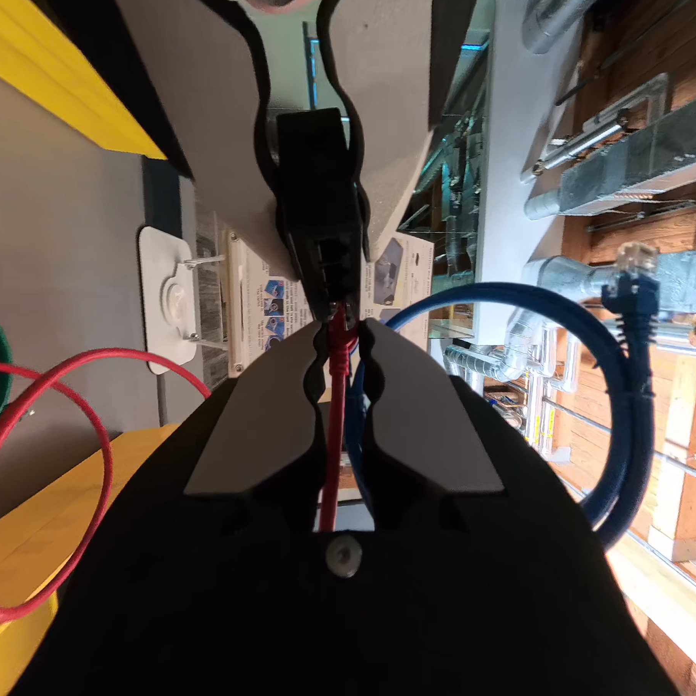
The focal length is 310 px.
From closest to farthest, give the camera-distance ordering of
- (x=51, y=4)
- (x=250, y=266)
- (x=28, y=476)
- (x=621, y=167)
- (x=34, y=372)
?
(x=51, y=4) → (x=34, y=372) → (x=28, y=476) → (x=250, y=266) → (x=621, y=167)

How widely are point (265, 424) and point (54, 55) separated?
0.325 meters

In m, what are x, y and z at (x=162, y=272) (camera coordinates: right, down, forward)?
(-0.300, -0.124, 0.497)

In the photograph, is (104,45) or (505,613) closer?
(505,613)

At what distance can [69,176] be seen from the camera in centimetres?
32.3

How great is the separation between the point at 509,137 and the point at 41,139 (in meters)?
3.358

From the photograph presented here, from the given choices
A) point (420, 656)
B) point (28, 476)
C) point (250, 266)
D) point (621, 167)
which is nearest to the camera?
point (420, 656)

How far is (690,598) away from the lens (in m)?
1.784

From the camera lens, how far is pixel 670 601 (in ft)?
5.822

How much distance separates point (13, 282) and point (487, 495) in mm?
390

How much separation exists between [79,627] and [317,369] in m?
0.073

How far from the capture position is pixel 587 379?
9.709 ft

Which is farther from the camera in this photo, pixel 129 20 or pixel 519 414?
pixel 519 414

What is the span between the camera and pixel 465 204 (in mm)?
3754

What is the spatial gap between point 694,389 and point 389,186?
2.702 metres

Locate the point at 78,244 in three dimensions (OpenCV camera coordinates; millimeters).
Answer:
(-295, -115, 335)

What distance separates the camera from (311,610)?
0.149ft

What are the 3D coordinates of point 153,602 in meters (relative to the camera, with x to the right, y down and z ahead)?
(-0.028, 0.037, 0.046)

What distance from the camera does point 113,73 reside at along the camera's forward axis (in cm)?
7.3

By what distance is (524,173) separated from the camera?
104.10 inches

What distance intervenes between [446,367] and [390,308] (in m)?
3.496

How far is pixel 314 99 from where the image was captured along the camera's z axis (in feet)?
14.370

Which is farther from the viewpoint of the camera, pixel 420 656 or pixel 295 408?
pixel 295 408
